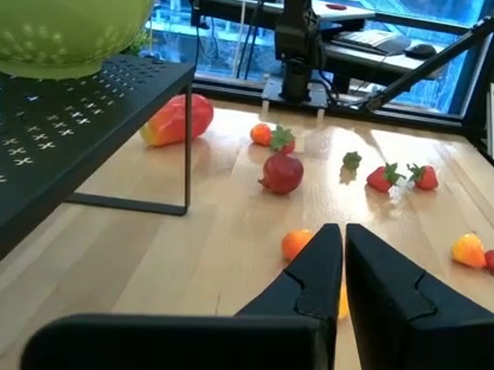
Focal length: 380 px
| up/down move to align with the green bowl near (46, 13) (tool frame) (inches; positive means down) | -2.6 |
| TCP to the green bowl along tool axis (inches) | 4.6 |
| lateral correction for the red fruit near (283, 168) | left |
| the green bowl L/R of the jaws | left |
